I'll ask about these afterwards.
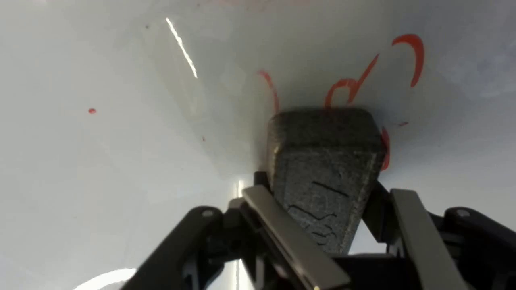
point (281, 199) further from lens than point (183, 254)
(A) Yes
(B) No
A
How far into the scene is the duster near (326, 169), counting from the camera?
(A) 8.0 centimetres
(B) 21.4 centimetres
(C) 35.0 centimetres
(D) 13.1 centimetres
D
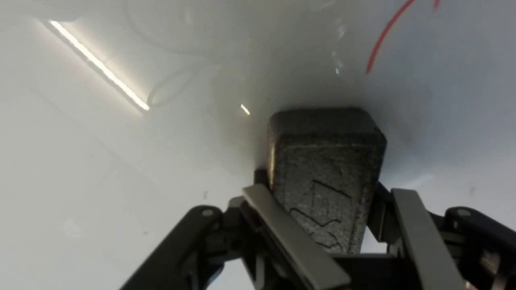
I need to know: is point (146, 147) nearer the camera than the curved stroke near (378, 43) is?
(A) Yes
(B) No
B
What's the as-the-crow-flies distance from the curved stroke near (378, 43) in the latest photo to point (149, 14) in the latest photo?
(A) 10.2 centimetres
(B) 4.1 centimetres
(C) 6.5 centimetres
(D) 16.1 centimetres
A
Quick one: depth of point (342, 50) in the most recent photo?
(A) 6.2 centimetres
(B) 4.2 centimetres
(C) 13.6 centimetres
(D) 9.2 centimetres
C
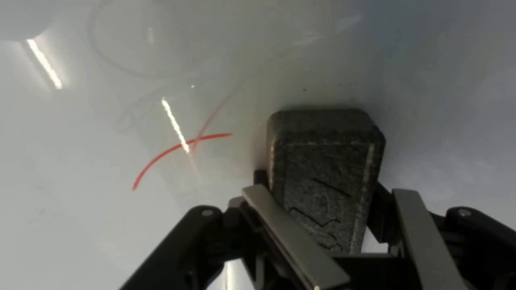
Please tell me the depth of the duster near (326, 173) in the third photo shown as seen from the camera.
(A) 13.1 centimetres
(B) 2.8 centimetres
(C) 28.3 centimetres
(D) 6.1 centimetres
A
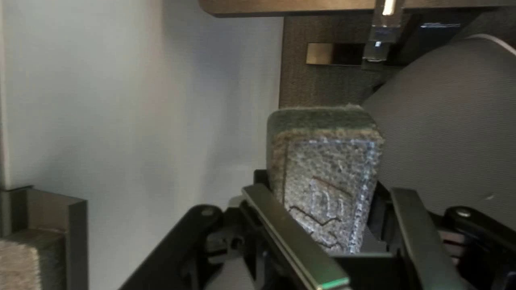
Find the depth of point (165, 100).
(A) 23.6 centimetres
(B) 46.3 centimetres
B
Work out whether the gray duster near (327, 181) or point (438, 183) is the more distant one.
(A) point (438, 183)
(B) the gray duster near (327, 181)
A
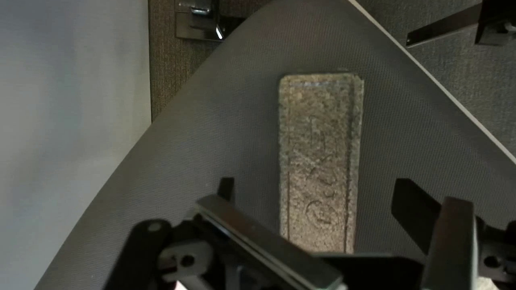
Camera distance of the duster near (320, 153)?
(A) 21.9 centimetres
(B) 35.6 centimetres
A
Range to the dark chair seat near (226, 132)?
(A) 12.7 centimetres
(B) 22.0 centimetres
B
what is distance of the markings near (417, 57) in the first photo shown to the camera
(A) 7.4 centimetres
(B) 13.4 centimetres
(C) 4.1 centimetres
B
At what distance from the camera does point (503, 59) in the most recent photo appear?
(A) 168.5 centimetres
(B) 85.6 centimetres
B
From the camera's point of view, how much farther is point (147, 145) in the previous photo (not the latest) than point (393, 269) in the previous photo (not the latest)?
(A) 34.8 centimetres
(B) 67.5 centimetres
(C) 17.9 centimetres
A
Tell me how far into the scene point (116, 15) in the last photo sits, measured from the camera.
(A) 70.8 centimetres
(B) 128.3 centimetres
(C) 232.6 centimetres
A
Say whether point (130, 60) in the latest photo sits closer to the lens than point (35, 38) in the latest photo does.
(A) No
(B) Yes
A
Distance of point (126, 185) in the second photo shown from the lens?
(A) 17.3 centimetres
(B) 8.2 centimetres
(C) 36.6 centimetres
A
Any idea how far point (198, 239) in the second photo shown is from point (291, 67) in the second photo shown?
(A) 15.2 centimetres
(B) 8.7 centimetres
B
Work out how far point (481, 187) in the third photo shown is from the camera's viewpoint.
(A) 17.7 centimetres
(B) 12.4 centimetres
A
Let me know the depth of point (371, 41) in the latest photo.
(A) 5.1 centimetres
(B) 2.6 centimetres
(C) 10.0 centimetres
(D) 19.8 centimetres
D
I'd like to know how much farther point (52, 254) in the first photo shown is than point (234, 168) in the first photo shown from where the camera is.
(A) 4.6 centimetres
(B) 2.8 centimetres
A
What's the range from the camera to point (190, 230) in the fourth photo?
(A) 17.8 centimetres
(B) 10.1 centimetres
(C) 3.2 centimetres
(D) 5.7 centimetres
B
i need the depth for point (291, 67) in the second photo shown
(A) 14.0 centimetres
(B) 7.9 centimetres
A
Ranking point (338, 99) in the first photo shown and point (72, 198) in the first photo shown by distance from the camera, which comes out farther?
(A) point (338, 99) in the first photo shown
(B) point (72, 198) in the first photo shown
B
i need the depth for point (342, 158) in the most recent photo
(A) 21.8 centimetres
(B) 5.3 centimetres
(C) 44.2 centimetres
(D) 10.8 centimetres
A
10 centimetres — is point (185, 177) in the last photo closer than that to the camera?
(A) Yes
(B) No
B
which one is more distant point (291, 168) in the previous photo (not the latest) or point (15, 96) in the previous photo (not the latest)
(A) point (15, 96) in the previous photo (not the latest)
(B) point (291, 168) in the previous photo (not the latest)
A
